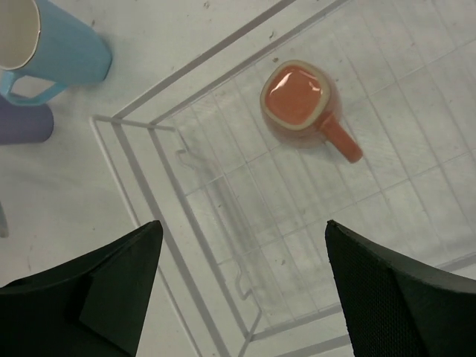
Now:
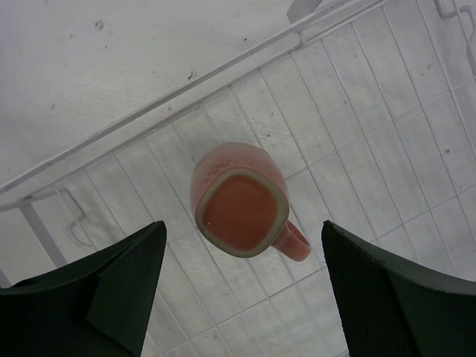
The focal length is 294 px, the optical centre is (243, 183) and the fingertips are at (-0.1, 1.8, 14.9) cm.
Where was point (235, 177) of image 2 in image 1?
[289, 67]
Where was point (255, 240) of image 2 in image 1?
[303, 116]
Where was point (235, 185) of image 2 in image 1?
[289, 74]
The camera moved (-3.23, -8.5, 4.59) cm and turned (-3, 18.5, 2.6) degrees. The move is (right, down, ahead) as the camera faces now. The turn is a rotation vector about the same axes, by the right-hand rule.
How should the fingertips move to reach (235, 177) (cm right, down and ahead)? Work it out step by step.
Match in image 1: (289, 67)
Lens distortion: small
With the camera's turn undone = (289, 67) rotated by (3, -18.5, -2.6) degrees = (187, 48)
Parallax in y = 48 - 177 = -129 px
Pixels from centre = 48 - 183 = -135 px
Depth = (focal length * move down - pixels from centre * move ahead) / parallax = (294 * (-8.5) - (-135) * 4.59) / (-129) = (-2499 - (-619.65)) / (-129) = -1879.35 / (-129) = 14.6 cm
Right of the camera = (x - centre x) * depth / focal length = (235 - 243) * 14.6 / 294 = -0.4 cm
Down from the camera = (y - centre y) * depth / focal length = (177 - 183) * 14.6 / 294 = -0.3 cm
From the fingertips = (right, down, depth) - fingertips = (-0.4, -0.3, 14.6) - (-0.1, 1.8, 14.9) = (-0.3, -2.1, -0.3) cm
Between the fingers? maybe
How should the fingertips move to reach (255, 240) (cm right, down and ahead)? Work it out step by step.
Match in image 1: (303, 116)
Lens distortion: small
With the camera's turn undone = (303, 116) rotated by (3, -18.5, -2.6) degrees = (204, 100)
Parallax in y = 100 - 240 = -140 px
Pixels from centre = 100 - 183 = -83 px
Depth = (focal length * move down - pixels from centre * move ahead) / parallax = (294 * (-8.5) - (-83) * 4.59) / (-140) = (-2499 - (-380.97)) / (-140) = -2118.03 / (-140) = 15.1 cm
Right of the camera = (x - centre x) * depth / focal length = (255 - 243) * 15.1 / 294 = 0.6 cm
Down from the camera = (y - centre y) * depth / focal length = (240 - 183) * 15.1 / 294 = 2.9 cm
From the fingertips = (right, down, depth) - fingertips = (0.6, 2.9, 15.1) - (-0.1, 1.8, 14.9) = (0.7, 1.1, 0.2) cm
Between the fingers? yes
